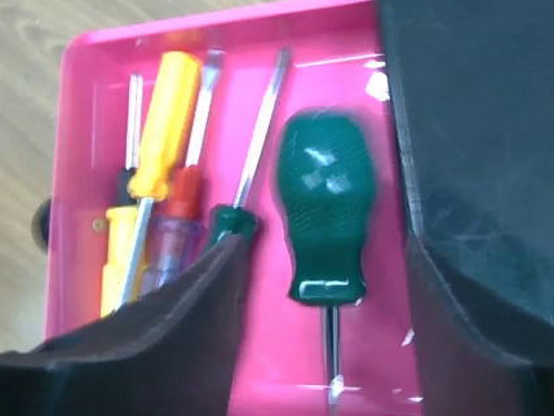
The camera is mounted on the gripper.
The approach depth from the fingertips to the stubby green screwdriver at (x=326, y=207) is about 0.7 inches.
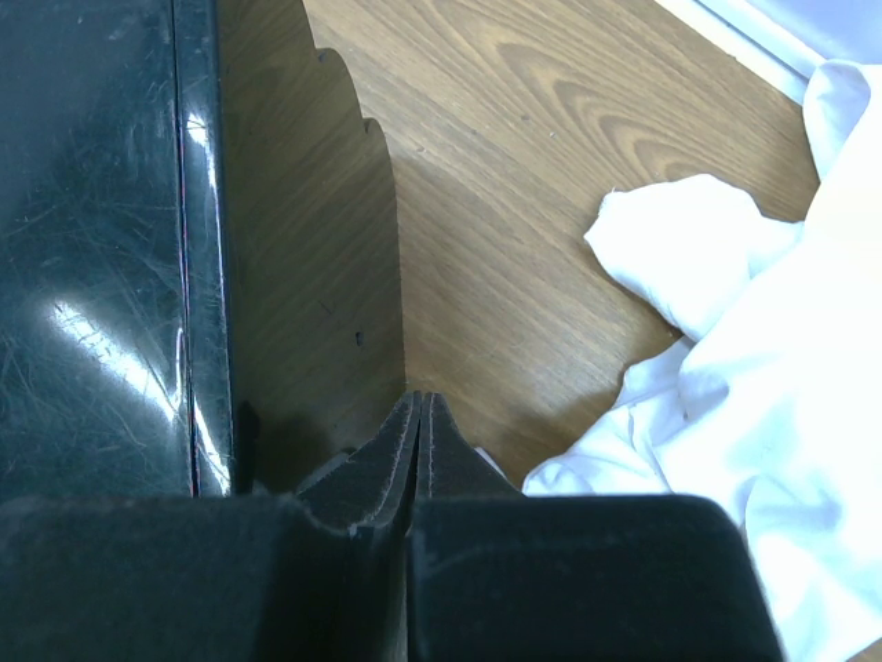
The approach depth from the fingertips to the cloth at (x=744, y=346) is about 1.8 inches.
